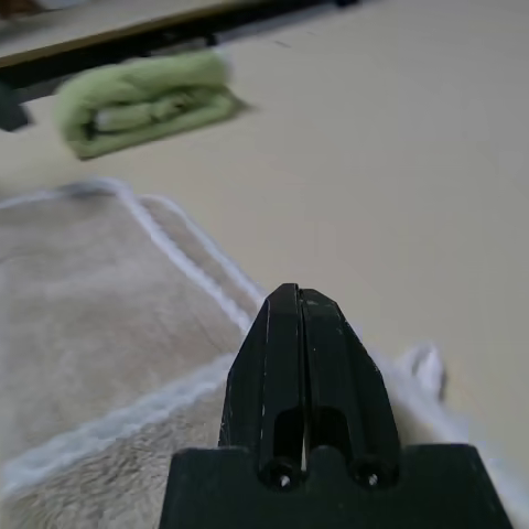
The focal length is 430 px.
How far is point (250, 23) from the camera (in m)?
1.15
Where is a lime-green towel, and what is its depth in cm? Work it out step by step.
Position in the image: (116, 107)
Edges: (58, 123), (227, 74)
Size in pixels = √((227 - 58)² + (123 - 74)²) = 176 px
Actual size ≈ 16.6 cm
Depth = focal length · actual size / size in pixels = 430 · 16.6 / 176 = 40.6 cm
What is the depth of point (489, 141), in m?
0.33
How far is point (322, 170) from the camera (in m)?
0.33
